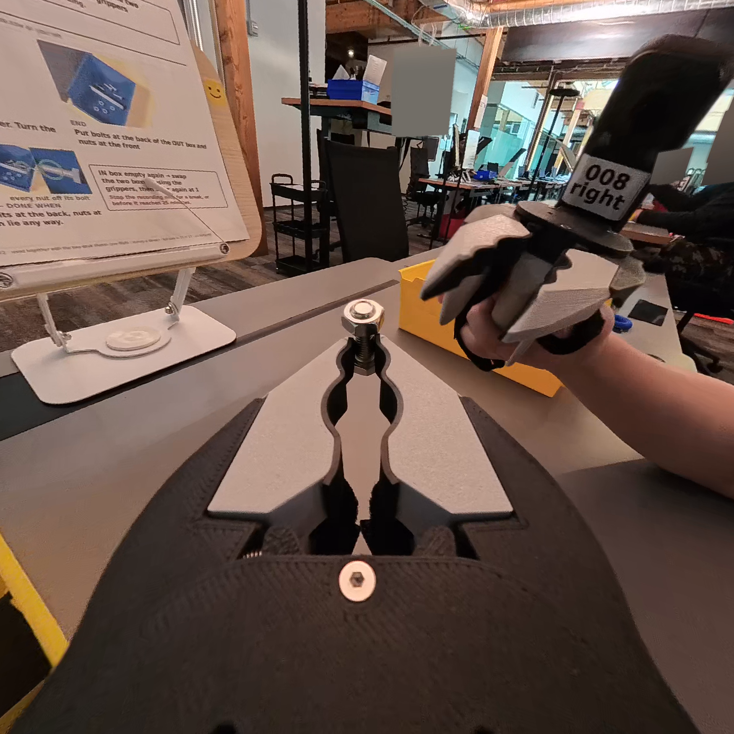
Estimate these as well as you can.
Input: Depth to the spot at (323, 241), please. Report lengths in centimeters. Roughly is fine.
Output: Approximately 264 cm.
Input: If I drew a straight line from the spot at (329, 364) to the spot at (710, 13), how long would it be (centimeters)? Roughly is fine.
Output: They're about 690 cm apart.
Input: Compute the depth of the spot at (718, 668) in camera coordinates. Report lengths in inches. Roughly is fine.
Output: Close to 8 in.
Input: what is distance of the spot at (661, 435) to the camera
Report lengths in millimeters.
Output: The depth is 281 mm.
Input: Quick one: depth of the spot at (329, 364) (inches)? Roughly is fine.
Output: 4 in, roughly.
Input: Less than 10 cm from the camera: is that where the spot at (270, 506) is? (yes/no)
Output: yes
